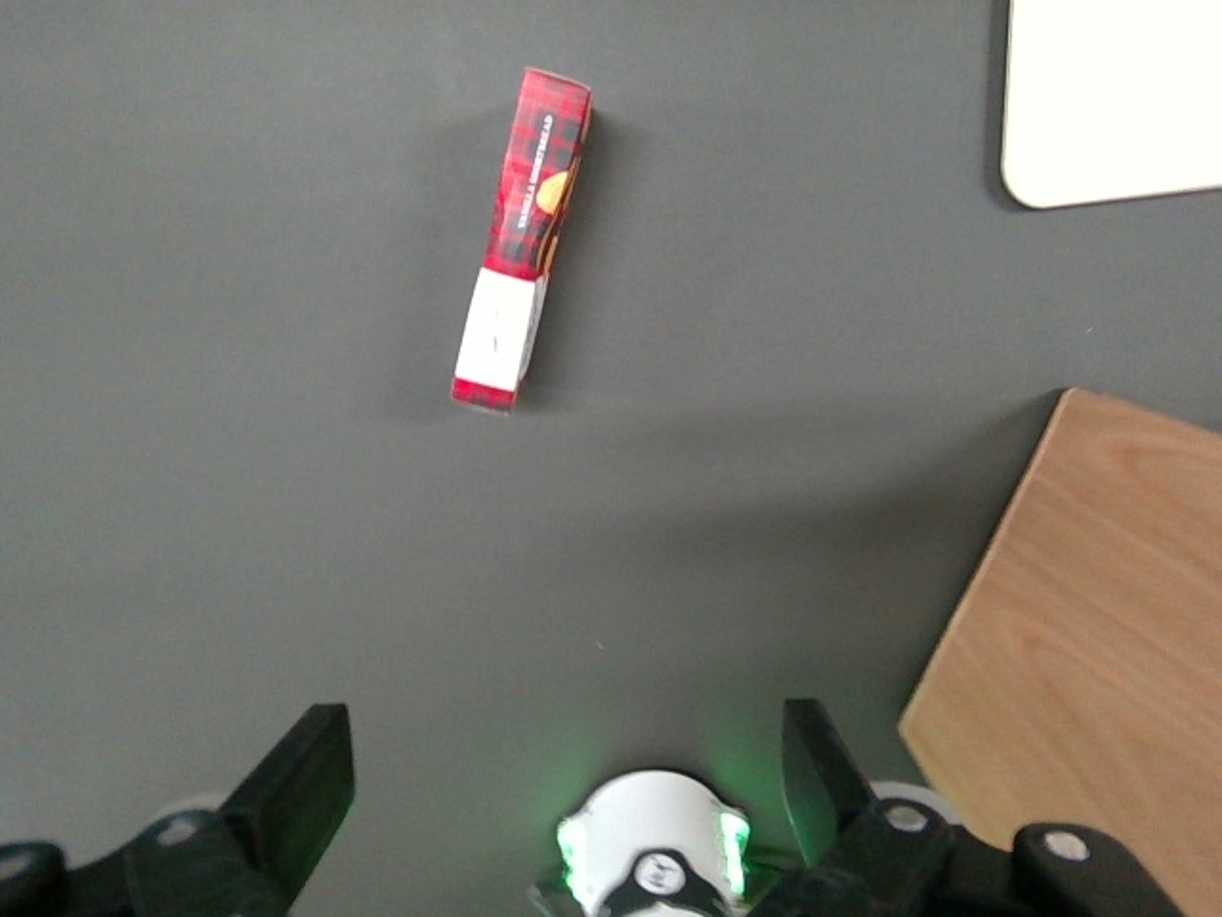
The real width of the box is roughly 1.7 inches.
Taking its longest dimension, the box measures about 8.6 inches.
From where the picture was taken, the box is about 17.7 inches away.
